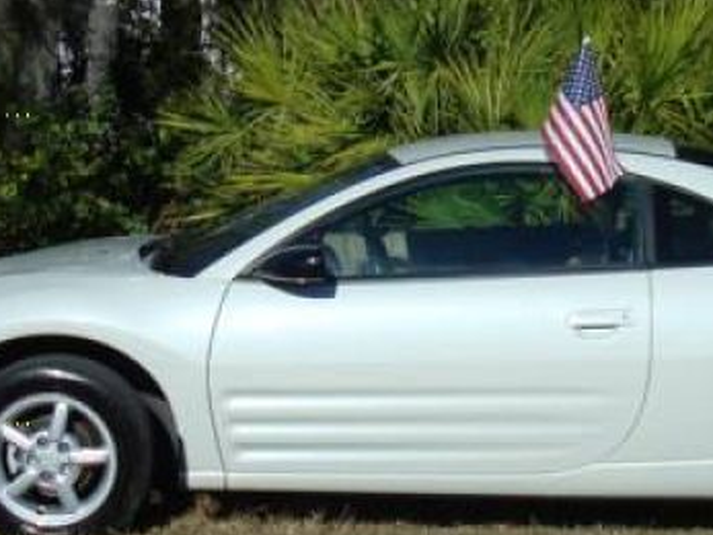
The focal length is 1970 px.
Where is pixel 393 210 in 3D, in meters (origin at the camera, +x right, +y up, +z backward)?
(0.13, 0.20, -6.85)

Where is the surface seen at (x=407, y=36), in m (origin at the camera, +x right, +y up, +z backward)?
(0.29, 1.29, -11.03)

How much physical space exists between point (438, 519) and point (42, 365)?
1562 mm

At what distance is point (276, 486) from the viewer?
6.75 meters

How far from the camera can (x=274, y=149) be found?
36.0ft

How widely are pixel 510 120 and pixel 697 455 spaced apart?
4115mm

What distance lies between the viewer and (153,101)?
13.2m

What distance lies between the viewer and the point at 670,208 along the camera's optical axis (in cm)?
672

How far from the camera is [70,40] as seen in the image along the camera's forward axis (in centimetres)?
1316

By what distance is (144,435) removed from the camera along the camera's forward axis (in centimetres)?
663

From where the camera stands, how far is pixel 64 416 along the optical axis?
264 inches

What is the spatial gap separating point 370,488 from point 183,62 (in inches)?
275

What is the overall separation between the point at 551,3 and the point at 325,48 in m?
1.30

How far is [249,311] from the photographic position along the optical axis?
6642 mm

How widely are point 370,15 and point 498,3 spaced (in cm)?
75

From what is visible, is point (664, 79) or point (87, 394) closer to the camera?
point (87, 394)

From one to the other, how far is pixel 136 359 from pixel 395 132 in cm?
432

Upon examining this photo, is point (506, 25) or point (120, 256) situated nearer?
point (120, 256)

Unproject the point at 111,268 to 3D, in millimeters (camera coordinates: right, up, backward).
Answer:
(-874, -4, -7072)

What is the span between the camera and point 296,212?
22.5 ft

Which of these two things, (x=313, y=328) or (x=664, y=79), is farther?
(x=664, y=79)
